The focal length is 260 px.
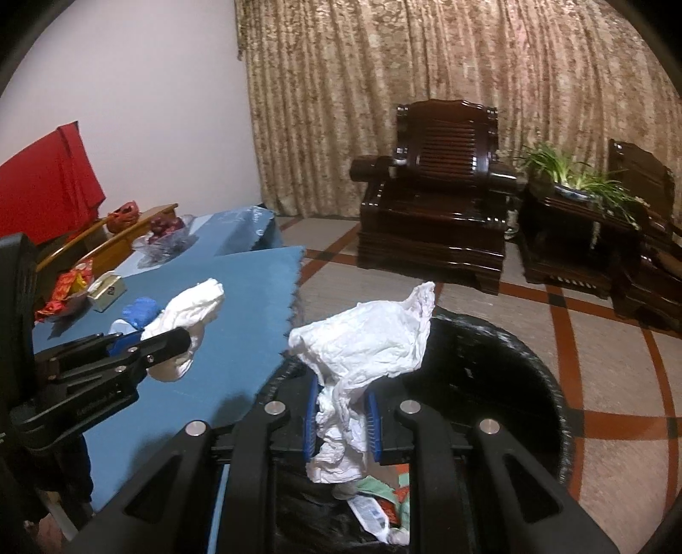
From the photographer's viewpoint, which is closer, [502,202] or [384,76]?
[502,202]

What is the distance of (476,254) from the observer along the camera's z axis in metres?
1.130

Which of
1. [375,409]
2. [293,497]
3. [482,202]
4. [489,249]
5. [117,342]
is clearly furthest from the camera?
[482,202]

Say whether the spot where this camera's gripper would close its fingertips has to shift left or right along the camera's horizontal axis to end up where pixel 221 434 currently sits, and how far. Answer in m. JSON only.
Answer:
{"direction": "left", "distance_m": 0.039}

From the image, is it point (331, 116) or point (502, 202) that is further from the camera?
point (331, 116)

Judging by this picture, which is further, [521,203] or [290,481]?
[521,203]

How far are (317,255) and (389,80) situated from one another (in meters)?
1.461

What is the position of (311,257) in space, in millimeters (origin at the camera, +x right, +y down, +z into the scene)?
(-194, -222, 1739)

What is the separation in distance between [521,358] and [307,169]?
241.0cm

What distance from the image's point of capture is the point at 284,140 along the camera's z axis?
2.189 meters

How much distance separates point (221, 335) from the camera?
15.62 inches

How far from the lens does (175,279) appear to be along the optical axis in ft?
1.940

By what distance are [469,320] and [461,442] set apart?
0.911 ft

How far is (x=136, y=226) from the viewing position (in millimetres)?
1199

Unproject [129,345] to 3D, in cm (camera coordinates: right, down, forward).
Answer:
(-15.4, 4.0, 14.3)

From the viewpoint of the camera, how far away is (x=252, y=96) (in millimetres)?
2059

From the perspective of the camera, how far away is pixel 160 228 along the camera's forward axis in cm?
72.4

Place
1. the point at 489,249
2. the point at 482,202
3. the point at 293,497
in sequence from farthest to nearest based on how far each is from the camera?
the point at 482,202 > the point at 489,249 > the point at 293,497

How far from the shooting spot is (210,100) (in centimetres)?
171.7

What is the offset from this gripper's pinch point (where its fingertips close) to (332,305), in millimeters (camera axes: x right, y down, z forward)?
(-41, 36, 1145)

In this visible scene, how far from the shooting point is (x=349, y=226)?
7.001 feet

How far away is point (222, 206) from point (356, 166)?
155.3 cm

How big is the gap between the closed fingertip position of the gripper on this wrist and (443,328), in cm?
22.5

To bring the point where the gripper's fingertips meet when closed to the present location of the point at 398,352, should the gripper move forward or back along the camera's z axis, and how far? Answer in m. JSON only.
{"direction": "back", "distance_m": 0.035}

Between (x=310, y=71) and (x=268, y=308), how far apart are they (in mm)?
2318

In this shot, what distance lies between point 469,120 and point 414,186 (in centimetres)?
62.8

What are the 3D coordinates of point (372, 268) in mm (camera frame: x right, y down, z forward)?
(185, -128, 1517)
